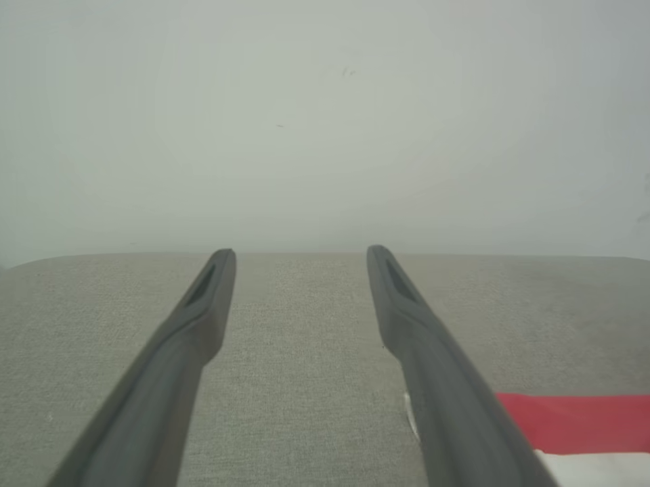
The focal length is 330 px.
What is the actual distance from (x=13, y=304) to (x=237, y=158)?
1.219ft

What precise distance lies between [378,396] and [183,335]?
0.797 feet

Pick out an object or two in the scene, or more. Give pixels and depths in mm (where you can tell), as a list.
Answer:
- shirt (616, 419)
- pale wall (319, 122): 573 mm

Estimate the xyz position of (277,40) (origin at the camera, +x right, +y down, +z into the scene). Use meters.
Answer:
(-0.075, -0.318, 0.508)

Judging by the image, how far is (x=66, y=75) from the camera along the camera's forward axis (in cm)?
49.2

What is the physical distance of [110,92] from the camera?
1.681ft

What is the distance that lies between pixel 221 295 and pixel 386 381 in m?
0.243

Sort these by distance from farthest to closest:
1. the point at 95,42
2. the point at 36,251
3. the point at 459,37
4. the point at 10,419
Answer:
the point at 36,251 → the point at 459,37 → the point at 95,42 → the point at 10,419

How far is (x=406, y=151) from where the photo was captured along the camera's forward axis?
615mm

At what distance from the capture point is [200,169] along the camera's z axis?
23.10 inches

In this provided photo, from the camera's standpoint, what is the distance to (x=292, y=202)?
63.4 cm

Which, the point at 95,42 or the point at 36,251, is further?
the point at 36,251

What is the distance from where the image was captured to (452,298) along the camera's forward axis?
40.7 centimetres

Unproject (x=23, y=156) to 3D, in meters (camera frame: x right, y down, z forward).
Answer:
(-0.517, -0.149, 0.540)

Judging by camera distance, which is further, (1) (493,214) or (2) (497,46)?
(1) (493,214)

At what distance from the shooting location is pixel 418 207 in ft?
2.199

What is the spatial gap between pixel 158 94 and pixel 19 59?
0.210 meters

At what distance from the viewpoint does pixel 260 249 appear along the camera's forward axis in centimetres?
67.2
